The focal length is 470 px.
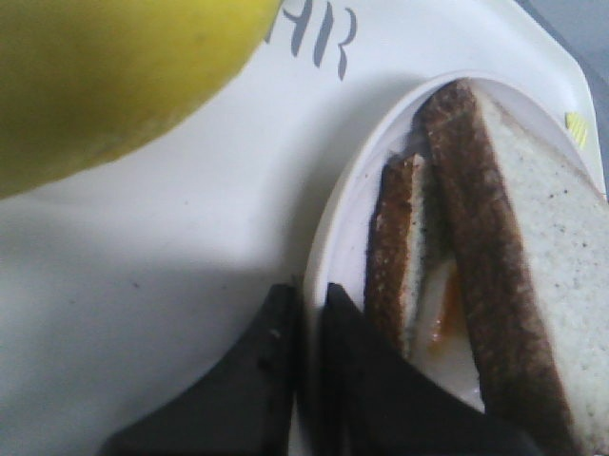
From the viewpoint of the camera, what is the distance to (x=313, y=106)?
162mm

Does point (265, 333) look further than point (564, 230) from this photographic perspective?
No

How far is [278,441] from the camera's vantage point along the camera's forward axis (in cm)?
8.0

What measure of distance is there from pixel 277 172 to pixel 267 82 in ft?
0.096

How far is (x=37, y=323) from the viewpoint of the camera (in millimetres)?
97

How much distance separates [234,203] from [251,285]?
0.024 m

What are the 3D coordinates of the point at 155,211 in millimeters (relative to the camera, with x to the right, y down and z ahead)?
(-37, 1, 117)

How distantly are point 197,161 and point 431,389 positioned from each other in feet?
0.276

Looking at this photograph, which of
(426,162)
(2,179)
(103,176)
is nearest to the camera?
(2,179)

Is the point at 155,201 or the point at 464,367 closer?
the point at 155,201

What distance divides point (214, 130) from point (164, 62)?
6.2 centimetres

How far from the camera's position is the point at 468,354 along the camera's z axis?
14.1 cm

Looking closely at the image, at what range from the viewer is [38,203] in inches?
3.93

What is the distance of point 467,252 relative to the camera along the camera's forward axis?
13.8 centimetres

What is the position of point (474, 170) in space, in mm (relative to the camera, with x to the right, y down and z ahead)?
(53, -11, 146)

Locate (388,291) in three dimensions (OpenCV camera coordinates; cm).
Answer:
(2.5, 2.5, 14.1)

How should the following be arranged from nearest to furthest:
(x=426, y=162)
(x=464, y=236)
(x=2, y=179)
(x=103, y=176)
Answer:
1. (x=2, y=179)
2. (x=103, y=176)
3. (x=464, y=236)
4. (x=426, y=162)

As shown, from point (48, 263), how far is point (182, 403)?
0.050 m

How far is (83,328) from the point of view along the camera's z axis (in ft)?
0.336

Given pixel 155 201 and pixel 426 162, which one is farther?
pixel 426 162

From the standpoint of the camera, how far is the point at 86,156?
8.7 cm

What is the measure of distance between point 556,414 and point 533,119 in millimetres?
137

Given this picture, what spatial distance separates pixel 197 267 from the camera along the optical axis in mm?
123
